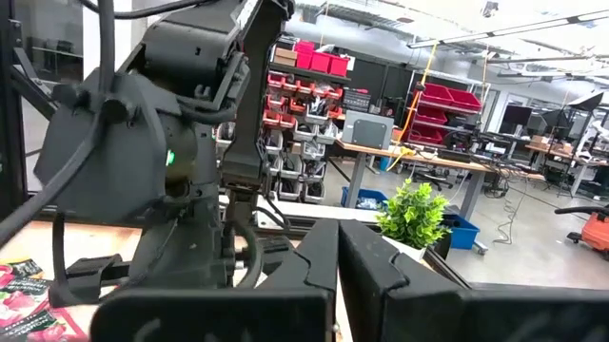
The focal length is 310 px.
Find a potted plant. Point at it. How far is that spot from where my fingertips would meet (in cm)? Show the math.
Where the fingertips would meet: at (336, 224), depth ≈ 10.9 cm
Potted plant: at (409, 218), depth ≈ 47.0 cm
Ahead = object depth - fingertip depth = 47.0 - 10.9 = 36.1 cm
Right of the fingertips ≈ 14.8 cm
Down from the fingertips ≈ 5.3 cm
Total distance = sqrt(ahead^2 + right^2 + down^2) = sqrt(36.1^2 + 14.8^2 + 5.3^2) = 39.4 cm
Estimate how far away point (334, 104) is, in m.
2.153
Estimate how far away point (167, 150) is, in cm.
16.1
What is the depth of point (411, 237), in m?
0.485
